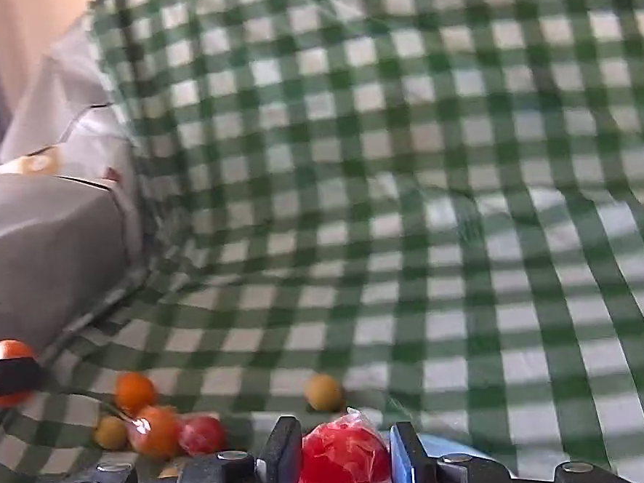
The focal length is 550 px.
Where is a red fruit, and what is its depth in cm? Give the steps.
Pixel: (204, 435)
Endpoints: (179, 434), (225, 434)
Size in pixels = 225 − 179 = 46 px
True size ≈ 3.2 cm
Distance from the camera = focal length × true size ÷ size in pixels = 550 × 3.2 ÷ 46 = 38.3 cm
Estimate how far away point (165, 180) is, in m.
0.676
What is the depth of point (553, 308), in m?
0.430
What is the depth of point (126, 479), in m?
0.088
